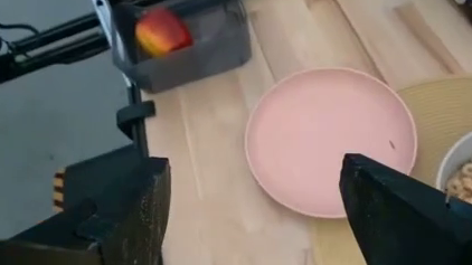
Input: Which side of the gripper, right or left, faces away from the apple in the camera image? Return JSON.
Output: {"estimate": "right"}
Input: If the image were flipped top to bottom before planning, on which side, left or right, would the apple appear? Return JSON.
Output: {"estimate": "left"}
